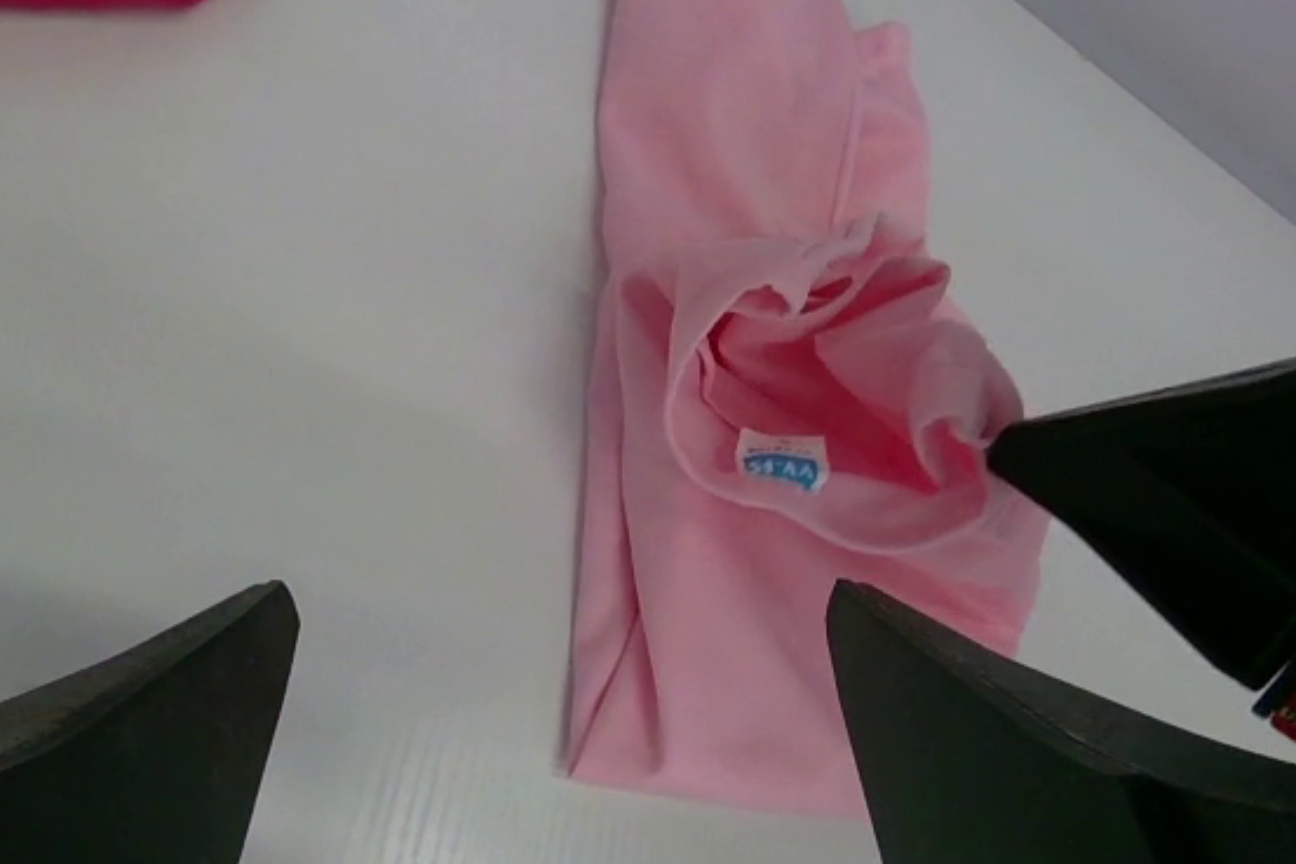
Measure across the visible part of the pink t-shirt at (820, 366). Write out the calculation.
Real size ≈ 12.6 cm
Edges: (593, 355), (1010, 377)
Apparent size = √((1010 - 593)² + (377 - 355)²) = 418 px
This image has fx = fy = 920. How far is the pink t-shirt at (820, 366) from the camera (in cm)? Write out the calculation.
Depth = focal length × real size / apparent size = 920 × 12.6 / 418 = 27.7 cm
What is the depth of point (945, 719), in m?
0.106
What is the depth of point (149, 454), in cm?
23.5
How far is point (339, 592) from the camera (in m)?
0.249
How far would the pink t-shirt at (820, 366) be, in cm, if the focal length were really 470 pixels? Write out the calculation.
Depth = focal length × real size / apparent size = 470 × 12.6 / 418 = 14.2 cm
